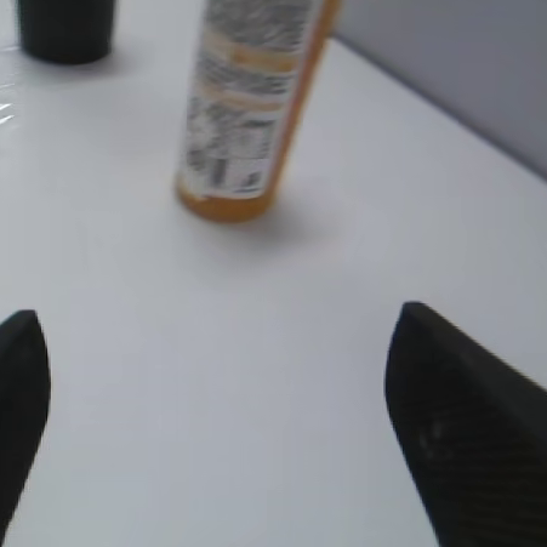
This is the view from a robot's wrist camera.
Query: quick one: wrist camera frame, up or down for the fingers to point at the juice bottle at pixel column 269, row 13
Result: up
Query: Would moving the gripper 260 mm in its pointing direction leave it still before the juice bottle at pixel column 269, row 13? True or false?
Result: false
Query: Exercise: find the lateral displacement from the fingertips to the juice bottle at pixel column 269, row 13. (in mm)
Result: right 20 mm
